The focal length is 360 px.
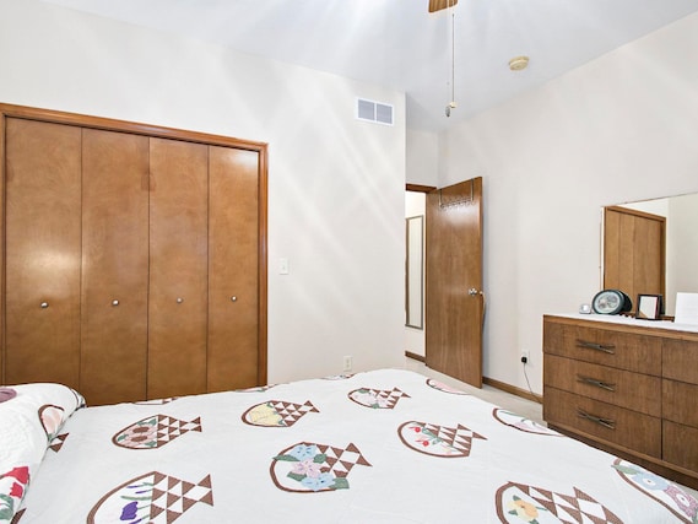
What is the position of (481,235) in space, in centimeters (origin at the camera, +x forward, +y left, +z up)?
(362, -130, 27)

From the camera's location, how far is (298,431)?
3.89 feet

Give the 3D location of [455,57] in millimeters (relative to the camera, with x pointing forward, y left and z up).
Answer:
(2765, -799, 1545)

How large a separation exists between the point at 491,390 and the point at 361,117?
281 cm

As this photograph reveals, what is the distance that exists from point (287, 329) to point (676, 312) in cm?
253

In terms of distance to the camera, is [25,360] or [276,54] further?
[276,54]

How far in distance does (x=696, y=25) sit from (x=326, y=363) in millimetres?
3324

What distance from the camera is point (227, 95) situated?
2.60 meters

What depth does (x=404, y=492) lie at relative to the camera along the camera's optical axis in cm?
88

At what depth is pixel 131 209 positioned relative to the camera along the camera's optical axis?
91.2 inches

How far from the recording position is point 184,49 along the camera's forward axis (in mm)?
2452

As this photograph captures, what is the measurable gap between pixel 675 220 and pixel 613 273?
50cm

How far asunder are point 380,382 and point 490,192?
2.70 metres

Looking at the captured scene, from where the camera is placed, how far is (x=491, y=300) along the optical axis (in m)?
3.71

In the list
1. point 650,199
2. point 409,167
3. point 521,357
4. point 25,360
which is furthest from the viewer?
point 409,167

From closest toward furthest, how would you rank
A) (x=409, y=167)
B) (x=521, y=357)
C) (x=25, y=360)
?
1. (x=25, y=360)
2. (x=521, y=357)
3. (x=409, y=167)

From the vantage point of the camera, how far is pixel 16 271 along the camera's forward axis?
203cm

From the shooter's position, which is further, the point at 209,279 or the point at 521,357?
the point at 521,357

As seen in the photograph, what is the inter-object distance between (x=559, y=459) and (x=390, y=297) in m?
2.20

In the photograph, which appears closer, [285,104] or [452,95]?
[285,104]

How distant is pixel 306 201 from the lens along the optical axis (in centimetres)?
286

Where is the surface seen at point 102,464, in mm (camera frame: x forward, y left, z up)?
(940, 662, -542)

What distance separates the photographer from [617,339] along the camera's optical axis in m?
2.27
